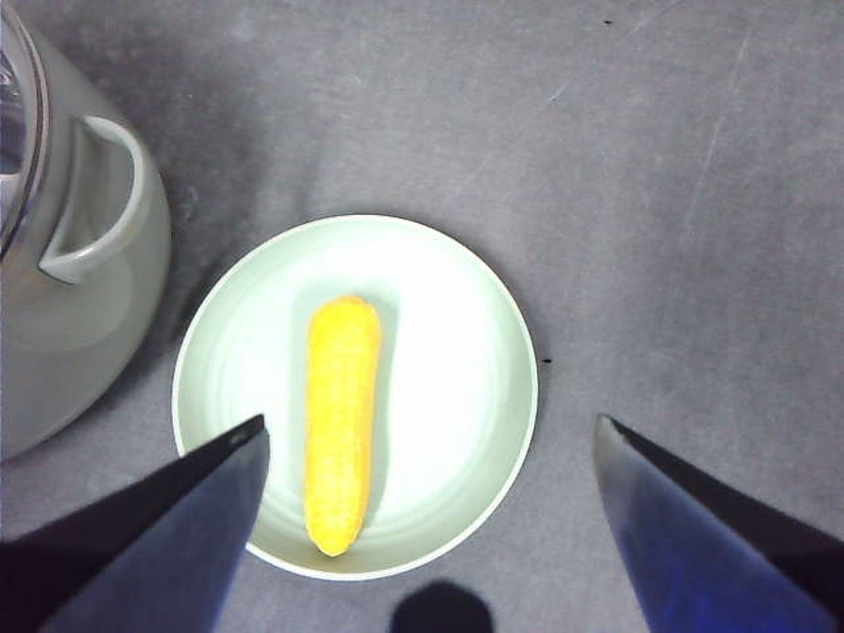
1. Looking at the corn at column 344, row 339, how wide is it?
3.4 cm.
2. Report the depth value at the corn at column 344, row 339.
31.8 cm.
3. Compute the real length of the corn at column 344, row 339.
13.4 cm.
